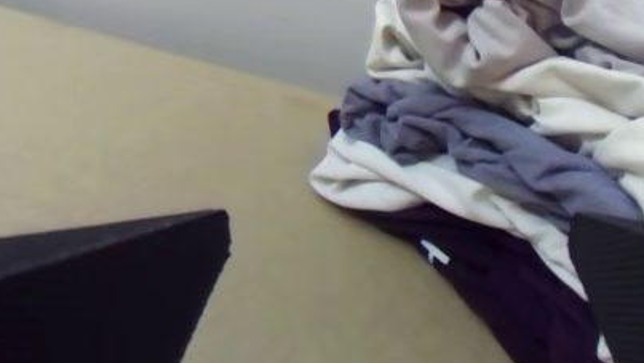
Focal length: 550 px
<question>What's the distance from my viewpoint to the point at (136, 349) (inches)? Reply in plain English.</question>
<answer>The z-distance from the camera to the point at (136, 349) is 3.1 in.</answer>
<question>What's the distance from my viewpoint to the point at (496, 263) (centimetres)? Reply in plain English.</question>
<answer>The z-distance from the camera to the point at (496, 263) is 29.5 cm.</answer>
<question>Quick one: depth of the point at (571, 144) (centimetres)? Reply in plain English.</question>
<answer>The depth of the point at (571, 144) is 25.2 cm.</answer>
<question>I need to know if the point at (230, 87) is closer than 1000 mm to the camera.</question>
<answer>Yes.</answer>
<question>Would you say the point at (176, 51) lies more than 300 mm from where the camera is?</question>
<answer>Yes.</answer>
